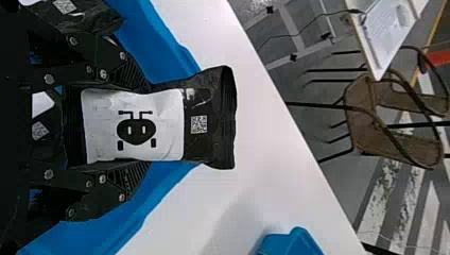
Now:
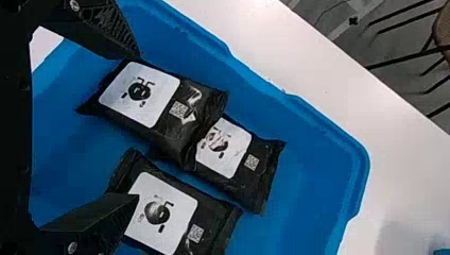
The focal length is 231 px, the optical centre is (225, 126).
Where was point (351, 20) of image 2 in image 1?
[292, 57]
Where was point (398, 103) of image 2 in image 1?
[284, 115]
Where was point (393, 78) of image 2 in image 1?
[310, 121]
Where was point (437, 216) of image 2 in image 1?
[279, 211]
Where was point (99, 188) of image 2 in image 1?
out of view
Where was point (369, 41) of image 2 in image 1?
[303, 85]
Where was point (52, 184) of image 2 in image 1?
out of view
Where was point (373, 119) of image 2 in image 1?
[258, 118]
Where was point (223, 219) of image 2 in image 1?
hidden
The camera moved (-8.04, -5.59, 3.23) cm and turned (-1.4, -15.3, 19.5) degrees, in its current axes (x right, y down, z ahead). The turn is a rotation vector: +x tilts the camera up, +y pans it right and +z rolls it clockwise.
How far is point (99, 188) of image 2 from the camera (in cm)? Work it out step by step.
Same point in image 1: out of view, so can't triangulate
Estimated depth ~ 23.1 cm
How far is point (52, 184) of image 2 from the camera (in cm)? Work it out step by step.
Same point in image 1: out of view, so can't triangulate
Estimated depth ~ 21.9 cm
